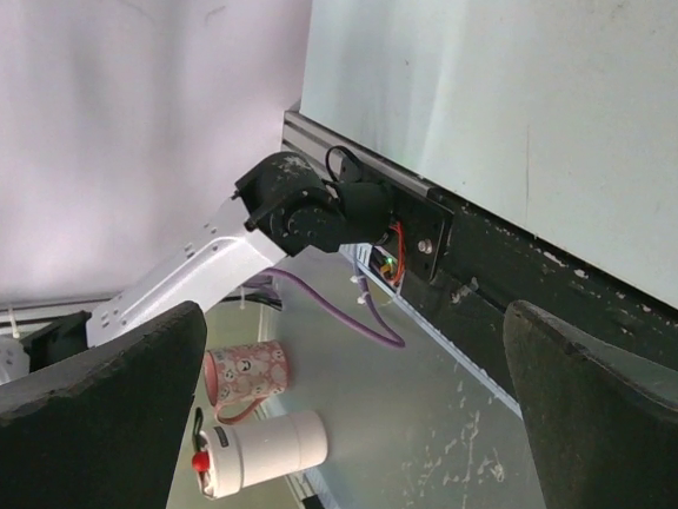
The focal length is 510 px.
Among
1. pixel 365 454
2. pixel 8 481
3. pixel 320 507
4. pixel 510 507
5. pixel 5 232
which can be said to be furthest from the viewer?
pixel 320 507

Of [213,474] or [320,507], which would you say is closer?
[213,474]

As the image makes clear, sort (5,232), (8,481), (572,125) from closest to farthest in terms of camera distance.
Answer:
(8,481) → (572,125) → (5,232)

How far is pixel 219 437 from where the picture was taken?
2.139ft

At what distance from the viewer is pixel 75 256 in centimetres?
72.1

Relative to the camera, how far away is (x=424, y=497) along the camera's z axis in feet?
1.66

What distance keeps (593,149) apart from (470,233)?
12.8cm

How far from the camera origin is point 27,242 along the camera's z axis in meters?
0.69

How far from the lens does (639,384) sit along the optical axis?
0.269ft

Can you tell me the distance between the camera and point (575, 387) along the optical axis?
10.0 centimetres

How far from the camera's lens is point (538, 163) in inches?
14.16

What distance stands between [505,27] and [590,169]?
134mm

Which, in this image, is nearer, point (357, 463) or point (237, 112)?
point (357, 463)

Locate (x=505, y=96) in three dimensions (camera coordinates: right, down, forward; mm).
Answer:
(128, -121, 383)

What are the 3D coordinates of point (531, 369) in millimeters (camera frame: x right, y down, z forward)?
(48, 29, 125)

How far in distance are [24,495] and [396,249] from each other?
44.9 cm

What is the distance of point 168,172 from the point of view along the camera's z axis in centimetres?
73.0

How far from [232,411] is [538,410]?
78.8cm

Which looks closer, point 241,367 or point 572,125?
point 572,125

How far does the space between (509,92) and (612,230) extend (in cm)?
13.4

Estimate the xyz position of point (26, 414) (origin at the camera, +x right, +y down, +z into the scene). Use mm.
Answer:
(-45, 23, 74)

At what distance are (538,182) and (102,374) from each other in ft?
1.10

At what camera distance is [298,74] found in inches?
29.48
